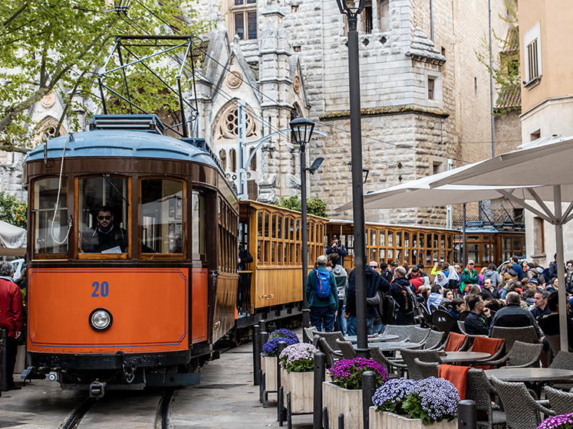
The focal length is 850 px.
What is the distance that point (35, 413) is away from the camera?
958cm

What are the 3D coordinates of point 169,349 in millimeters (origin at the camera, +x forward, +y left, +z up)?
(9327, 1288, -1486)

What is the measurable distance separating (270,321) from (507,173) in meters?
11.5

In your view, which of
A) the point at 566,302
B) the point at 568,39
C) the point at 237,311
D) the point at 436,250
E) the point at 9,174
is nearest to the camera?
the point at 566,302

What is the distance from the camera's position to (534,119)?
23359 mm

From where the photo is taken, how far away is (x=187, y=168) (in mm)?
9621

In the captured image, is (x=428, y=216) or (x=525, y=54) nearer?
(x=525, y=54)

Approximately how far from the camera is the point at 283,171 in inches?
1352

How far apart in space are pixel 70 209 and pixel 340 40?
28777 millimetres

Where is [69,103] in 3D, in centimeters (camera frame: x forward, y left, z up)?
(1906, 488, 249)

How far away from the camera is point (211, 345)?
10744 mm

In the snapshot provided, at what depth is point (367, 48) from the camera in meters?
36.7

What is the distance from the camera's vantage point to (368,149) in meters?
36.7

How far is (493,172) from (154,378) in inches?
173

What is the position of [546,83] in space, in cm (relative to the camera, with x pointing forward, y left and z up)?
(2238, -673, 339)

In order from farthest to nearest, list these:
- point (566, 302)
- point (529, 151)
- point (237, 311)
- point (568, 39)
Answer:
point (568, 39) > point (237, 311) > point (566, 302) > point (529, 151)

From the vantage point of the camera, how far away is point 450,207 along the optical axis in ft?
124

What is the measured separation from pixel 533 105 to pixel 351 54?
52.7 feet

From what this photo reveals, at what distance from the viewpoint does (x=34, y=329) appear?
9.30m

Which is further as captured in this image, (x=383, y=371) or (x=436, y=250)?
(x=436, y=250)

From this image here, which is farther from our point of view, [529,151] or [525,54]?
[525,54]

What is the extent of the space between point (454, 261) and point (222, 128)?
11.1 m

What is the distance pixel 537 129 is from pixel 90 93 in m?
11.8
